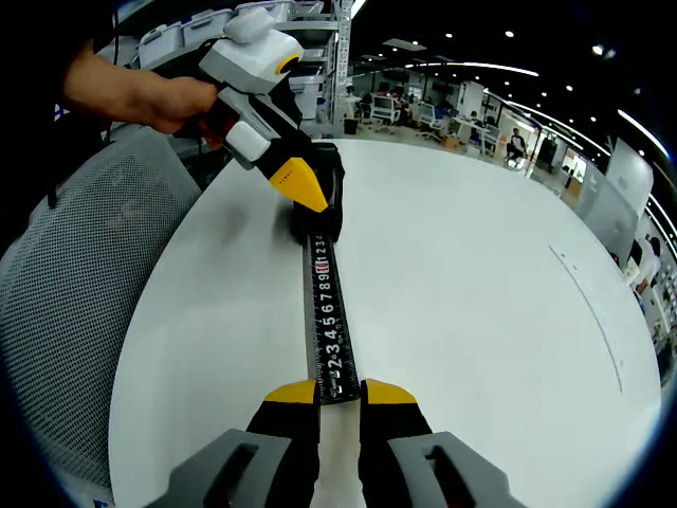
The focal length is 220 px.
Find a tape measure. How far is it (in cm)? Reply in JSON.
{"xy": [334, 362], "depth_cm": 11.8}
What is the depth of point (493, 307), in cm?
17.1
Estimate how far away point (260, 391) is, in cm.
11.7
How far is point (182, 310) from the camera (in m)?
0.147
